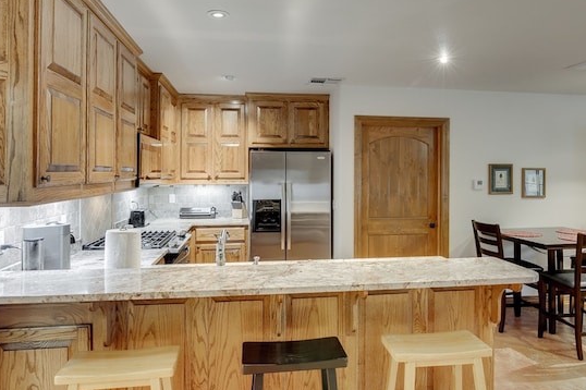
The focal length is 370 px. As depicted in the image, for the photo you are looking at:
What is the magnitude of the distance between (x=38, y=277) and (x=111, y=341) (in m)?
0.44

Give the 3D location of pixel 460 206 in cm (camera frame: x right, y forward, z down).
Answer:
(185, 418, 13)

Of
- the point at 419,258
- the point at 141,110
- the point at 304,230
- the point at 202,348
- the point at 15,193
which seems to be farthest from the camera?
the point at 304,230

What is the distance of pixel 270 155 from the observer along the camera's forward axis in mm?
4083

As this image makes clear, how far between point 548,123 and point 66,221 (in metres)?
5.00

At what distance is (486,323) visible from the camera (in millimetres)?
1907

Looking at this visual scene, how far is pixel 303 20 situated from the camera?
7.57 ft

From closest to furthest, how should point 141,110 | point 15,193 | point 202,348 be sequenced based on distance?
point 15,193, point 202,348, point 141,110

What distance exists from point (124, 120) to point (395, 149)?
111 inches

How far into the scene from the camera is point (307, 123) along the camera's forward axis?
442cm

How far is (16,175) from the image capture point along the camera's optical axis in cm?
139

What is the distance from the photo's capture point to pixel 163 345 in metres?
1.65

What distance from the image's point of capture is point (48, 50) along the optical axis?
1533mm

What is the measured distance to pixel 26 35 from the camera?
141 centimetres

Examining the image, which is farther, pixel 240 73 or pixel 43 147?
pixel 240 73

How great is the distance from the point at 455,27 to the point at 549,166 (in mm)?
2822

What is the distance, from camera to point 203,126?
4.42m

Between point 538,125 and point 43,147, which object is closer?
point 43,147

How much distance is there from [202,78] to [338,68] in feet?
4.54

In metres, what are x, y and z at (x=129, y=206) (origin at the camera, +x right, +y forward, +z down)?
(-1.80, 4.00, 0.12)

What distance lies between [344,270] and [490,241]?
2.47 m

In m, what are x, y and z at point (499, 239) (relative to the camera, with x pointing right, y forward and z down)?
(1.88, 3.45, 0.40)

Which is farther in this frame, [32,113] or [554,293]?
[554,293]
